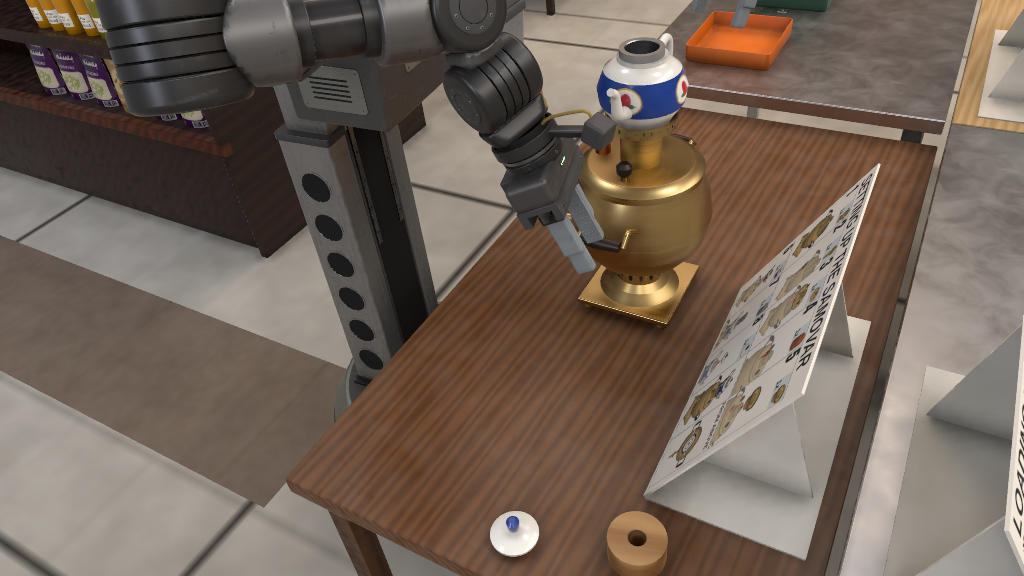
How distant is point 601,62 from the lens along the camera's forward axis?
3.49m

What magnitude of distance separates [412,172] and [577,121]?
720mm

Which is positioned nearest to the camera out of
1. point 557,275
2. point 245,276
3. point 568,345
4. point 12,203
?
point 568,345

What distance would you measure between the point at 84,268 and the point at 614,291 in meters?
2.23

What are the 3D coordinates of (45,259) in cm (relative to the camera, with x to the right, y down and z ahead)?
(-169.0, -10.3, 271.3)

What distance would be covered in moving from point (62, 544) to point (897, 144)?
205.5 centimetres

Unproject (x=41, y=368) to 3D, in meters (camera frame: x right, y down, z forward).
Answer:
(-1.424, 0.244, 2.267)

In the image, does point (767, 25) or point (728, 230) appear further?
point (767, 25)

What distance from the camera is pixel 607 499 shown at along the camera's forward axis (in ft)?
3.04

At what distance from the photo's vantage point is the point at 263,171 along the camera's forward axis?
2.46m

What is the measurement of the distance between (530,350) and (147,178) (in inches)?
83.86

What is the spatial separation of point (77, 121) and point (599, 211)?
2433mm

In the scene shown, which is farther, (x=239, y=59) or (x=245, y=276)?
(x=245, y=276)

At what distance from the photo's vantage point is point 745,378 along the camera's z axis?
863 mm

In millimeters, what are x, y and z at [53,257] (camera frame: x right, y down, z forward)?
(-1664, -111, 2717)

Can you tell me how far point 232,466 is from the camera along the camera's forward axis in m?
1.91

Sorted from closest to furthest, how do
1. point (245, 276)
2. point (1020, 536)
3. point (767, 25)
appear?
point (1020, 536) < point (767, 25) < point (245, 276)

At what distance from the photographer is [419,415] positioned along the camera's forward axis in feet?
3.48

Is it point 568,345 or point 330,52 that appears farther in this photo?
point 568,345

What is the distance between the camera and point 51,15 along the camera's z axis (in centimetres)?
242.3

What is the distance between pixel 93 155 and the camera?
2807 mm

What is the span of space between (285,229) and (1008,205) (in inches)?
83.79

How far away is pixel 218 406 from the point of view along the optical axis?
207.4 centimetres
